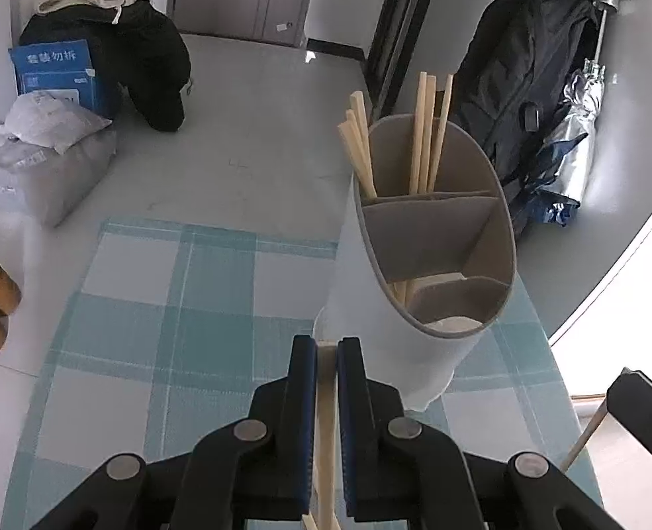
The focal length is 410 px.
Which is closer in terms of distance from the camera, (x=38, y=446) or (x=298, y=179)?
(x=38, y=446)

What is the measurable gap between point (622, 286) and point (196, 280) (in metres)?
0.51

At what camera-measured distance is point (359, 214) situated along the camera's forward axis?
0.681 ft

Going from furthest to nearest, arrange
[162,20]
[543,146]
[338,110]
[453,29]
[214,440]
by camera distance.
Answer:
[338,110]
[162,20]
[453,29]
[543,146]
[214,440]

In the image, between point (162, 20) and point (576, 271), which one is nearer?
point (576, 271)

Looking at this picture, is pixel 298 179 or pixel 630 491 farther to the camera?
pixel 298 179

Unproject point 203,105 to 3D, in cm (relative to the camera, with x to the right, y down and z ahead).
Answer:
(-47.6, -61.8, 145.0)

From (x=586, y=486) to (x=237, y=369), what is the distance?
0.30 m

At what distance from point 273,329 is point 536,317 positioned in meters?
0.28

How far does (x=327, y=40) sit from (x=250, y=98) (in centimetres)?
97.4

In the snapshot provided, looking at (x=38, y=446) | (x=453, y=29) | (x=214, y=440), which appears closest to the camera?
(x=214, y=440)

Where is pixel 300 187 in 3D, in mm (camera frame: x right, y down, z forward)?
(-74, -230, 1195)

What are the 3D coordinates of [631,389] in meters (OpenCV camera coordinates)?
(0.113, 0.047, 0.115)

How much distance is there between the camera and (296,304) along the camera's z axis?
0.34m

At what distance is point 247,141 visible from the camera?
1324mm

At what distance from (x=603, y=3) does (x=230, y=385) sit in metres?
0.62

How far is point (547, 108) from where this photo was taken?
448 millimetres

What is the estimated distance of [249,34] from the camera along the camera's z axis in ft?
7.12

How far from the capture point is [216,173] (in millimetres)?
1157

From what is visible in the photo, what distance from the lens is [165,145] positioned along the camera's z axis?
3.938ft

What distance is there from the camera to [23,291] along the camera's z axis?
2.337ft

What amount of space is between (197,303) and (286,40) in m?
2.35

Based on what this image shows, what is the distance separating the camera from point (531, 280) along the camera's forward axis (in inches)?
22.41
